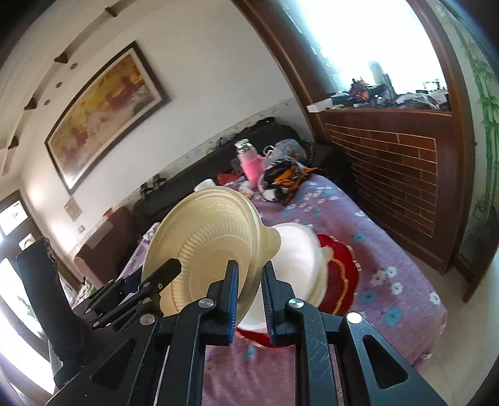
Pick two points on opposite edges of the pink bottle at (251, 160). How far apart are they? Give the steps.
True size: about 8.8 cm
Edge pixels: (241, 166), (262, 156)
Size in the image = sqrt((262 - 241)^2 + (166 - 156)^2) = 23 px
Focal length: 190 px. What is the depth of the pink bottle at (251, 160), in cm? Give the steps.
Distance from the camera = focal length * true size / size in the image = 190 * 8.8 / 23 = 72.7 cm
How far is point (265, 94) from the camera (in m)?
1.690
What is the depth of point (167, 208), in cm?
185.1
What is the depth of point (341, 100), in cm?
96.5
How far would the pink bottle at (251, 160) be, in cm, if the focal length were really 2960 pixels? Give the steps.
Distance from the camera = focal length * true size / size in the image = 2960 * 8.8 / 23 = 1132.5 cm
